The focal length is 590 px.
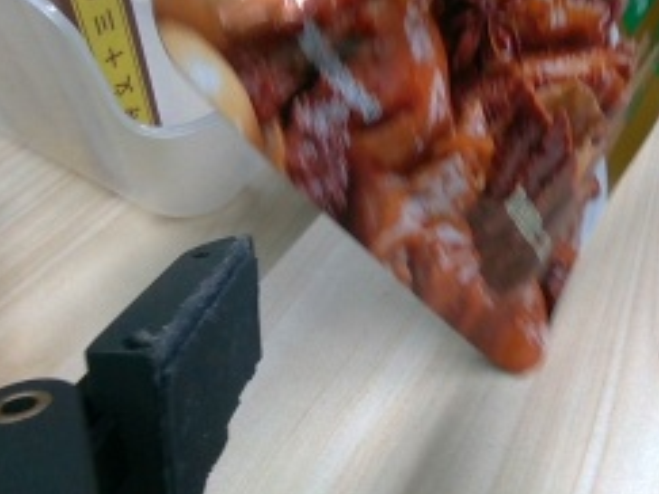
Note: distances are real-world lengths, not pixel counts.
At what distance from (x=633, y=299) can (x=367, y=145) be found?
127 mm

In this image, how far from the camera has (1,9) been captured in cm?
16.3

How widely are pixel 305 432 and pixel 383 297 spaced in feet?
0.17

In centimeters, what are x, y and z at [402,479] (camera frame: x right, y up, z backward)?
(2.1, -6.6, -16.6)

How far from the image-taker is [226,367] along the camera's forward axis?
85 mm

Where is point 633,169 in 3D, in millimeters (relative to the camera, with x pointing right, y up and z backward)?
(132, 34, -240)

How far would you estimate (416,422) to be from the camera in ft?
0.58

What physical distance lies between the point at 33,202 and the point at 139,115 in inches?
2.08

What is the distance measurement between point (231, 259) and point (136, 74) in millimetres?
139

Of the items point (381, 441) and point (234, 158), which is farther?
point (234, 158)

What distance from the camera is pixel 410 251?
5.85 inches

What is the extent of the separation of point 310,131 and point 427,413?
0.310ft

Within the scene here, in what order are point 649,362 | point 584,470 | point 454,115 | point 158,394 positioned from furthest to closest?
point 649,362 → point 584,470 → point 454,115 → point 158,394

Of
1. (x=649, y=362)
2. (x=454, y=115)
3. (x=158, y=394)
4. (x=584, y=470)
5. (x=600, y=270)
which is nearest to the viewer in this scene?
(x=158, y=394)

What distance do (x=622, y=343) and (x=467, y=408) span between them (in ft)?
0.20

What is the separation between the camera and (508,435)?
172 millimetres

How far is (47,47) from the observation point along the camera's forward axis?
0.16 metres

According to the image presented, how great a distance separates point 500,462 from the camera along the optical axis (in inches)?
6.60

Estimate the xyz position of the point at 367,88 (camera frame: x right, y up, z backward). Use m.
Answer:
(0.009, 0.035, -0.130)

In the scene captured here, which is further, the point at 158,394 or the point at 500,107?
the point at 500,107

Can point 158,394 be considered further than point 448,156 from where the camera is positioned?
No

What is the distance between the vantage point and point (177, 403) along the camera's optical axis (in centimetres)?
7.0

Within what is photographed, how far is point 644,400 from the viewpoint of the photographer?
17.7cm
